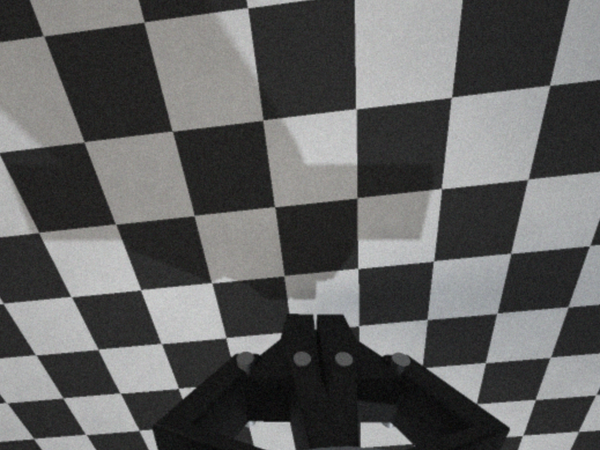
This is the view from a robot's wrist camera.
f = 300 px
For this image, determine the depth of the point at (x=335, y=223).

About 4.2 inches from the camera.

For this image, determine the depth of the point at (x=163, y=163).

About 3.7 inches from the camera.

For this image, determine the depth of the point at (x=464, y=287).

About 4.7 inches from the camera.

For this image, determine the depth of the point at (x=444, y=26).

About 3.3 inches from the camera.

For this image, determine the depth of the point at (x=221, y=338).

About 4.9 inches from the camera.

For this image, determine the depth of the point at (x=74, y=434).

About 5.8 inches from the camera.

please estimate depth for the point at (x=30, y=212)

That's 3.9 inches.

